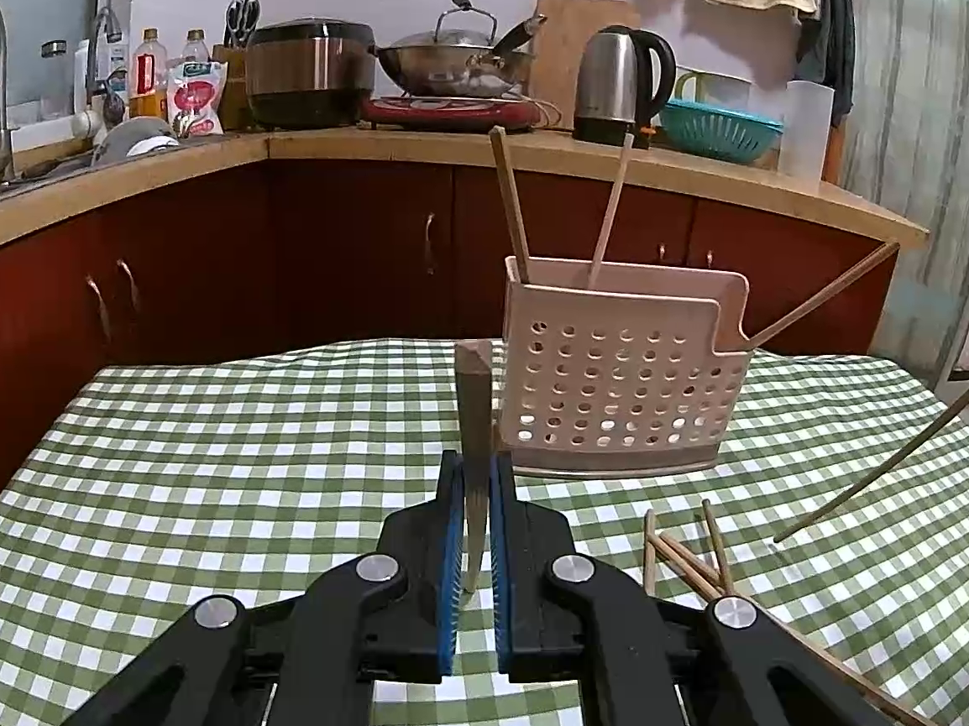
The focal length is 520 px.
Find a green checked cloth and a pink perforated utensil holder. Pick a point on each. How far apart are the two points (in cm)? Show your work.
Green checked cloth: at (175, 486), depth: about 32.2 cm
Pink perforated utensil holder: at (624, 379), depth: about 33.5 cm
Gap across the image: about 32.8 cm
Depth gap = 33.5 - 32.2 = 1.3 cm
Total distance = sqrt(gap across the image^2 + depth gap^2) = sqrt(32.8^2 + 1.3^2) = 32.8 cm
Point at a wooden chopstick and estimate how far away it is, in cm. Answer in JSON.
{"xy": [507, 171], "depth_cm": 25.8}
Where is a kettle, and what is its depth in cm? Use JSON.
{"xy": [619, 99], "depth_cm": 83.8}
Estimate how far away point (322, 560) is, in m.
0.286
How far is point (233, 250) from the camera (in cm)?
80.6
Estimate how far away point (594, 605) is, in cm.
6.6
